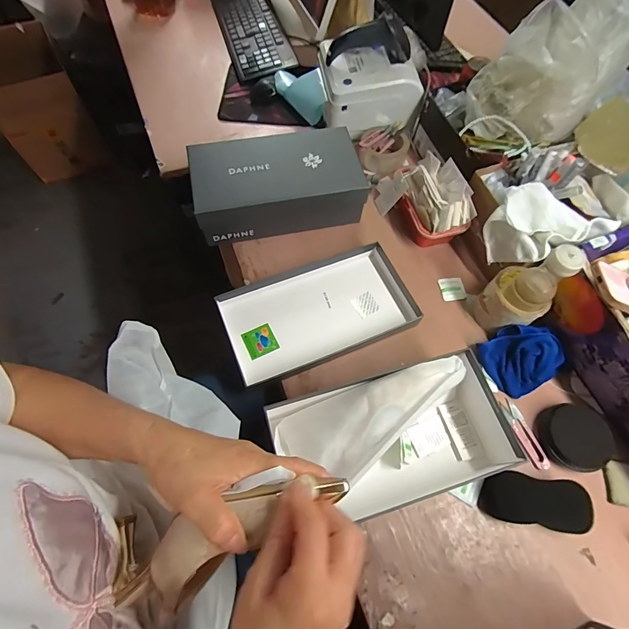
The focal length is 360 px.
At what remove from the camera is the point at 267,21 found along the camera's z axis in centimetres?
90.0

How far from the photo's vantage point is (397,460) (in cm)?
51.5

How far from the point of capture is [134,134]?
1.367 meters

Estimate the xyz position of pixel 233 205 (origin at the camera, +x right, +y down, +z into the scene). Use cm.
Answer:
(-13.4, -18.2, 60.3)

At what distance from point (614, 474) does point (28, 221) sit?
1979mm

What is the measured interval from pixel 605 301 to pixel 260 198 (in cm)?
52.3

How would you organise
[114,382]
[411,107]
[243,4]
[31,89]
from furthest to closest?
[31,89] → [243,4] → [411,107] → [114,382]

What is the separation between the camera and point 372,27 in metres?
0.672

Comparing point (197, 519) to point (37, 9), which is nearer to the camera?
point (197, 519)

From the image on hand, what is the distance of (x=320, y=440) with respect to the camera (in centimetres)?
46.3

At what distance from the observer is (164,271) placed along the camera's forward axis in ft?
4.538

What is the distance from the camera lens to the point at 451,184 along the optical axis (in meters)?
0.656

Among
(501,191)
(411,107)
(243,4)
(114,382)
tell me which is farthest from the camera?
(243,4)

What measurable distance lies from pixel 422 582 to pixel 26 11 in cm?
220.1

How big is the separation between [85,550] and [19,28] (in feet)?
6.024

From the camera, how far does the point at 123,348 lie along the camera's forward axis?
419mm

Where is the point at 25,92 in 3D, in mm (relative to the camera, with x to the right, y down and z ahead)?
(-1041, -798, 1306)

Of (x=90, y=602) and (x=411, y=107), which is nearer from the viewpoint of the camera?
(x=90, y=602)

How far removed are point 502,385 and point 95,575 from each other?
54.9cm

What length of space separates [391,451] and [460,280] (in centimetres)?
33.0

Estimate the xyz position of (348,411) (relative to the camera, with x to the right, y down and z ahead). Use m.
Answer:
(0.044, 0.126, 0.473)

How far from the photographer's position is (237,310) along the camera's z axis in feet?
2.011

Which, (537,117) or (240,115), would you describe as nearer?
(537,117)
